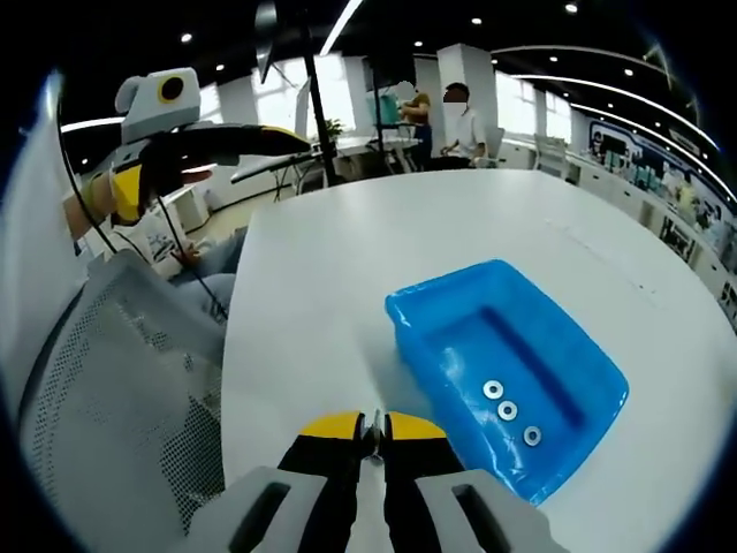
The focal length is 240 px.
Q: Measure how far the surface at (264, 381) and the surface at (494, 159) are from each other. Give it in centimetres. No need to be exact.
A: 225cm
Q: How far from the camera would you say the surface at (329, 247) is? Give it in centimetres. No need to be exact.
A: 36cm
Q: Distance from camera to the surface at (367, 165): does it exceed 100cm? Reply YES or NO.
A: YES
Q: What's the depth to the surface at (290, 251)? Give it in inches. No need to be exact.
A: 14in
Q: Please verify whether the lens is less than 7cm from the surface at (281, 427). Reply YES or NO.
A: NO
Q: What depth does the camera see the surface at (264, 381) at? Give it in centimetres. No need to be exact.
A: 19cm
